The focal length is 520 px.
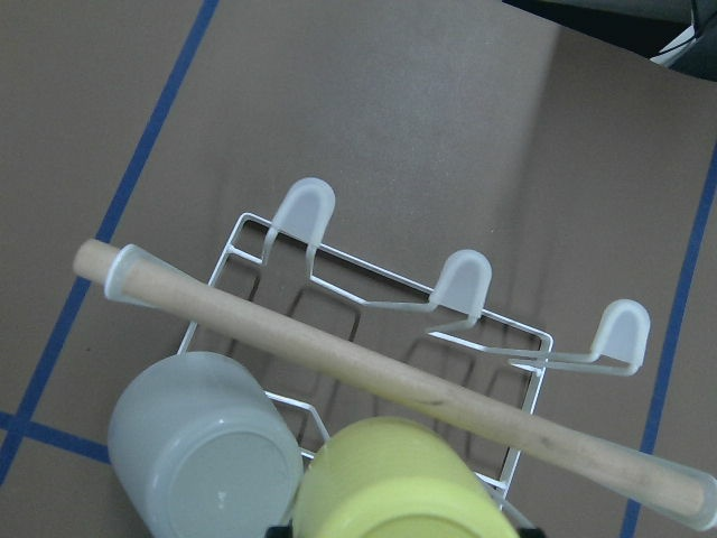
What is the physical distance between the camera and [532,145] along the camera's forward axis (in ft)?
1.271

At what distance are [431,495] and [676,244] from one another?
345mm

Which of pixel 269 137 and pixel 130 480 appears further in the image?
pixel 269 137

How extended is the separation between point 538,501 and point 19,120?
434 millimetres

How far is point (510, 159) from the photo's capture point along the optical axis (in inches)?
15.10

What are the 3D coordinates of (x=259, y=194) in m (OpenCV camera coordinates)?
(-0.070, -0.050, 0.359)

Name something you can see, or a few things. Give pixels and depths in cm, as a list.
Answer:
- yellow cup [392, 483]: 13.5 cm
- wooden dowel [370, 376]: 17.7 cm
- grey cup [203, 443]: 18.1 cm
- rack [370, 296]: 35.6 cm

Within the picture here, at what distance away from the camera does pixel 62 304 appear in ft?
1.095

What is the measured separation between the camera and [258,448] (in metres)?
0.188

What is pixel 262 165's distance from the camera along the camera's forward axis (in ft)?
1.188

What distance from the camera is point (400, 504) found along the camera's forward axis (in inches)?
5.09

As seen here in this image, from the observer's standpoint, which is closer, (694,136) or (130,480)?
(130,480)

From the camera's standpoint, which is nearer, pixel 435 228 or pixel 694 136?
pixel 435 228

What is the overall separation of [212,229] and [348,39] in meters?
0.173

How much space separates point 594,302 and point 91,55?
0.397m

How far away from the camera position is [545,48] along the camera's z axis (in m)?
0.401

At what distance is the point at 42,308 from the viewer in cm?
33.2

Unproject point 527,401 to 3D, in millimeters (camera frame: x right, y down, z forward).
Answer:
(115, 92, 356)
